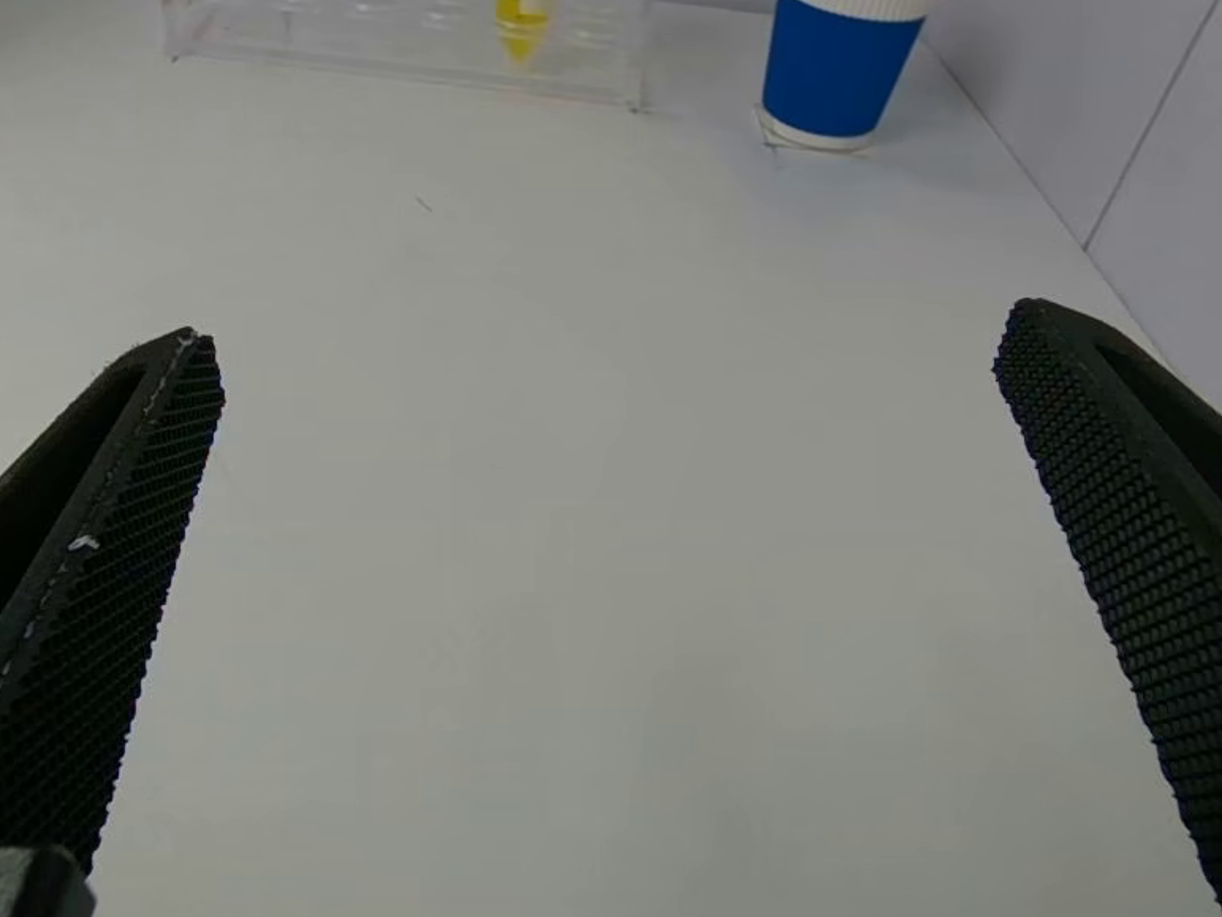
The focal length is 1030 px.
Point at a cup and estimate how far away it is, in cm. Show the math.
Location: (855, 3)
Edges: (773, 25), (913, 45)
Size in pixels = √((913 − 773)² + (45 − 25)²) = 141 px
Physical size ≈ 6.4 cm
Distance = focal length × physical size / size in pixels = 1030 × 6.4 / 141 = 46.8 cm
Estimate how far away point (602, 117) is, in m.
0.51
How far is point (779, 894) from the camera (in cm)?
21.7
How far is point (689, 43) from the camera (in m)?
0.60
